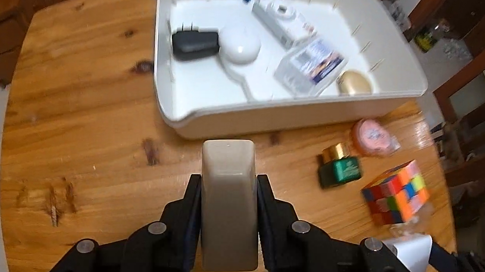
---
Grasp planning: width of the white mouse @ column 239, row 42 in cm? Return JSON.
{"result_cm": 4.7}
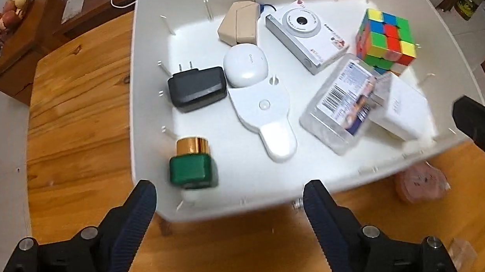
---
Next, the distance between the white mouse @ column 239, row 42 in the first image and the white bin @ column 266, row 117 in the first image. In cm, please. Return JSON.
{"result_cm": 10.0}
